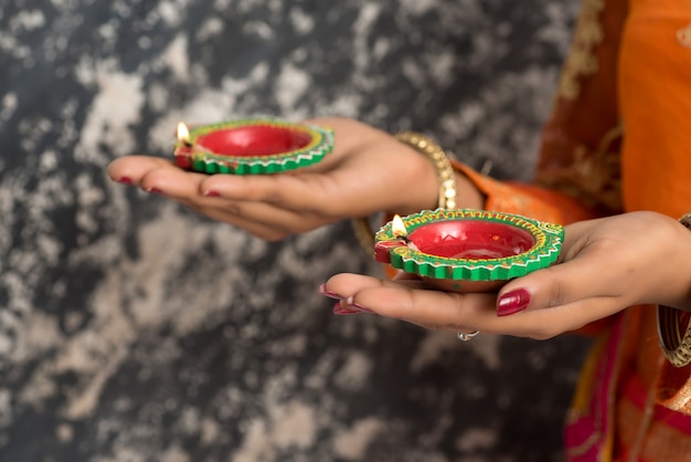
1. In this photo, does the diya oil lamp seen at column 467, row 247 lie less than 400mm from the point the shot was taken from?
nope
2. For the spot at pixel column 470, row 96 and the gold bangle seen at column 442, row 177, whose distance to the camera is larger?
The spot at pixel column 470, row 96 is more distant.
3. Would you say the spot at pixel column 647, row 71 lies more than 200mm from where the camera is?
yep
